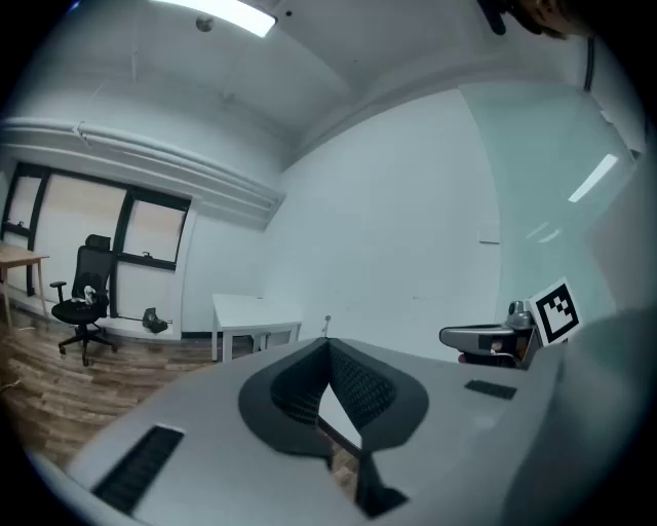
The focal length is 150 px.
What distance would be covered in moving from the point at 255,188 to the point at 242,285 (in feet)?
4.308

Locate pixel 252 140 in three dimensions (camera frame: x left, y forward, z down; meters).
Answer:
(1.095, 1.791, -1.776)

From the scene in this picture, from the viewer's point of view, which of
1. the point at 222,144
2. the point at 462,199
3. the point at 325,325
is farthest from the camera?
the point at 222,144

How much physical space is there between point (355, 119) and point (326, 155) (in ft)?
2.139

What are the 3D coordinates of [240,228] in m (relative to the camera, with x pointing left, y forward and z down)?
(1.194, 1.961, -0.461)

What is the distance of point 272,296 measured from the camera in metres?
1.650

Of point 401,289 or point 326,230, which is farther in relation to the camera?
point 326,230

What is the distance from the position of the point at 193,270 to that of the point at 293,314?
4.707ft

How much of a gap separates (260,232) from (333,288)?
1.632 m

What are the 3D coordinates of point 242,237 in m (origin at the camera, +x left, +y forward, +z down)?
(1.173, 1.993, -0.335)

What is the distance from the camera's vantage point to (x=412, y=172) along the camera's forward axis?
756 millimetres

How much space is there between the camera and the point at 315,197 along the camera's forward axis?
138.9 cm

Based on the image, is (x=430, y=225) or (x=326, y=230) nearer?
(x=430, y=225)

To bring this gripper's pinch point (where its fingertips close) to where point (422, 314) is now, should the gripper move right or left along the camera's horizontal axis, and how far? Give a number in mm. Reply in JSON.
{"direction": "right", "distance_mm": 424}

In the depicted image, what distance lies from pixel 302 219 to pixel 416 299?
1.209 meters

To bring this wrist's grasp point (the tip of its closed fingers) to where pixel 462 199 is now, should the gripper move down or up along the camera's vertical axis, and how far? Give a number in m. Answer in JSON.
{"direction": "up", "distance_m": 0.341}

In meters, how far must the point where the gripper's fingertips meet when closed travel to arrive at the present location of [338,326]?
0.916

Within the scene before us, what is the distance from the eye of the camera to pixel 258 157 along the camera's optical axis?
1904 millimetres

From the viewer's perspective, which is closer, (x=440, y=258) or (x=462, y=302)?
(x=462, y=302)

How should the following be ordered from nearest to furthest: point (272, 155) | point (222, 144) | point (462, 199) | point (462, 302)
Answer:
point (462, 302), point (462, 199), point (222, 144), point (272, 155)

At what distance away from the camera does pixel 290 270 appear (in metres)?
1.472

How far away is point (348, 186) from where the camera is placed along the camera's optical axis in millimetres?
1103

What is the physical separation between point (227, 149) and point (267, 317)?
85.48 inches

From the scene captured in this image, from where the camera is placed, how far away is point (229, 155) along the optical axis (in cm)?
162.7

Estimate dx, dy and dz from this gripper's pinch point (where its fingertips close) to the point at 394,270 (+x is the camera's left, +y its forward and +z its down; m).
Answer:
(-0.337, 0.648, -0.008)

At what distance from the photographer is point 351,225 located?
102.0cm

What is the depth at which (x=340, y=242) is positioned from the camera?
1067 millimetres
